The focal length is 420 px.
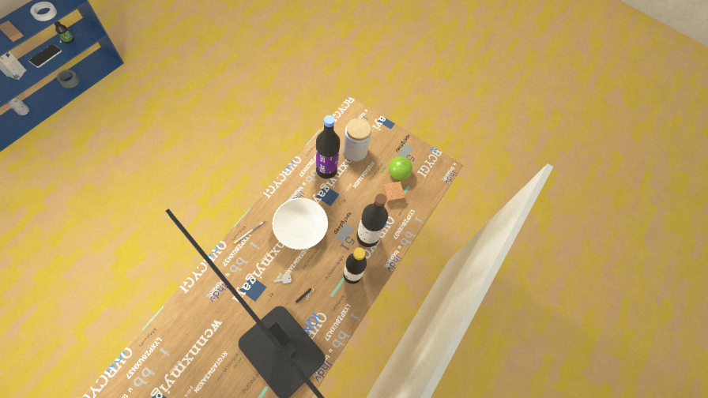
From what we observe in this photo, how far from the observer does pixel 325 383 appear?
6.542ft

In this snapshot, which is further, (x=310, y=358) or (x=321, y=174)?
(x=321, y=174)

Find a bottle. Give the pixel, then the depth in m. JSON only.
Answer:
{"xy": [327, 150], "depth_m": 1.302}

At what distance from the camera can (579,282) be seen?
231.6cm

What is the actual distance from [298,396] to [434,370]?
404 mm

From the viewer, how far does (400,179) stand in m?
1.463

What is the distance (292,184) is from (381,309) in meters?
1.006

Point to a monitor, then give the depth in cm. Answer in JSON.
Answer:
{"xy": [265, 349], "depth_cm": 121.3}

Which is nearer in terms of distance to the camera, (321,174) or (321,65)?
(321,174)

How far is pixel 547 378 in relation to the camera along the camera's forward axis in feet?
6.855

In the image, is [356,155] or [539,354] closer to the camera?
[356,155]

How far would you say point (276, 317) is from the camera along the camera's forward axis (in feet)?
4.114

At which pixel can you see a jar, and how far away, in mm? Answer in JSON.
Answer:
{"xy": [356, 139], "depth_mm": 1382}

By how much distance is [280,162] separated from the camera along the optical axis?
2.470m

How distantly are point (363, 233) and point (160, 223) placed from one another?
1.440 m

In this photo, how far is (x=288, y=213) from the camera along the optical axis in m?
1.387

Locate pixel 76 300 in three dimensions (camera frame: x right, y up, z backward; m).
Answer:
(-1.359, -0.497, -2.053)

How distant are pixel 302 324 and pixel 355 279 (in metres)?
0.208

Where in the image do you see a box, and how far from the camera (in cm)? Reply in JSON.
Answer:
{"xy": [393, 193], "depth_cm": 143.4}

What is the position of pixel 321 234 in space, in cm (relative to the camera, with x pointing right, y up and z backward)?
(-10.6, -11.3, -135.3)

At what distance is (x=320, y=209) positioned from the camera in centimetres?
137.2
